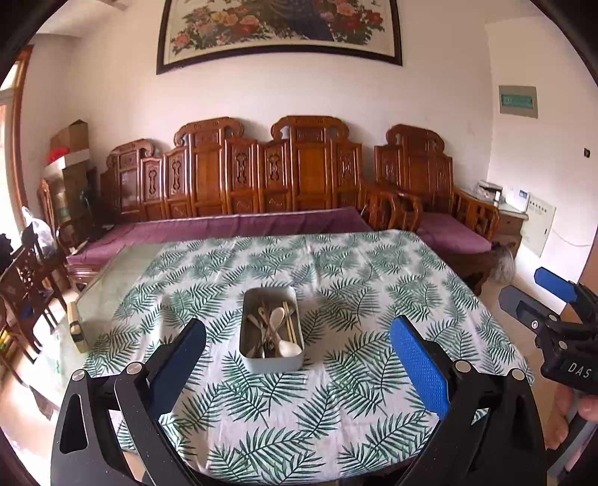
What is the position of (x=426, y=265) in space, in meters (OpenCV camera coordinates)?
(0.445, 0.040, 0.713)

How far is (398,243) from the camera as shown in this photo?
0.862 meters

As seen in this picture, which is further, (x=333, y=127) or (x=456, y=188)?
(x=456, y=188)

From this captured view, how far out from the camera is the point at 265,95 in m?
1.254

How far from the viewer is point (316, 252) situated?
0.802m

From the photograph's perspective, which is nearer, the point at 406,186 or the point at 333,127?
the point at 333,127

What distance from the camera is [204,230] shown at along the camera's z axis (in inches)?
48.90

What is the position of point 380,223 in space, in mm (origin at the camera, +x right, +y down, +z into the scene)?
(437, -167, 1171)

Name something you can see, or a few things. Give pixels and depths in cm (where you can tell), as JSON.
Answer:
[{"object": "leaf-print tablecloth", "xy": [336, 299], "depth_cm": 58.8}, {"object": "grey rectangular tray", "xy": [248, 359]}, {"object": "carved wooden bench", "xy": [261, 179], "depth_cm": 143.7}]

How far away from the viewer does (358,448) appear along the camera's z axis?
0.851 feet

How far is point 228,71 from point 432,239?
5.463 ft

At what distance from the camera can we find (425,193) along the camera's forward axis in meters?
1.492

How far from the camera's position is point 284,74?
1.188m

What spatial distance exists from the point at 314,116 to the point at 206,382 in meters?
1.518

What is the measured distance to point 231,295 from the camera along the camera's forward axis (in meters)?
0.600

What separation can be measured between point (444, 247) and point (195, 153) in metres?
1.650

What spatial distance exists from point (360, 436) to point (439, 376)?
0.331 m

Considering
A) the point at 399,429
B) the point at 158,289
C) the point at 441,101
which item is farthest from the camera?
the point at 441,101
